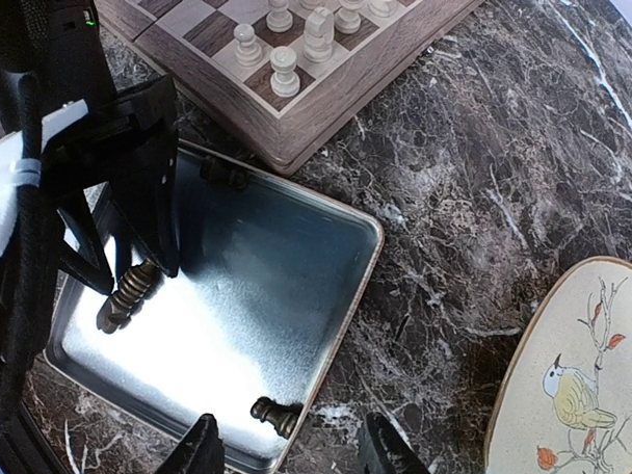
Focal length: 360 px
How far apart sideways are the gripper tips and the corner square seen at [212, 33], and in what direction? Left by 0.050 meters
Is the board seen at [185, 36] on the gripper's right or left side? Left
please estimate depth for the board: About 0.196 meters
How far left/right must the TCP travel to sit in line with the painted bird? Right by 0.195 meters
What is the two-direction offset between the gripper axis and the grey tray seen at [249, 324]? Left by 0.024 meters, then down by 0.039 meters
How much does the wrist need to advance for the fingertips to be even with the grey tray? About 0.102 meters
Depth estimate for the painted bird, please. About 0.181 meters
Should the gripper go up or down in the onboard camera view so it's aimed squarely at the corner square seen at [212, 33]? Up
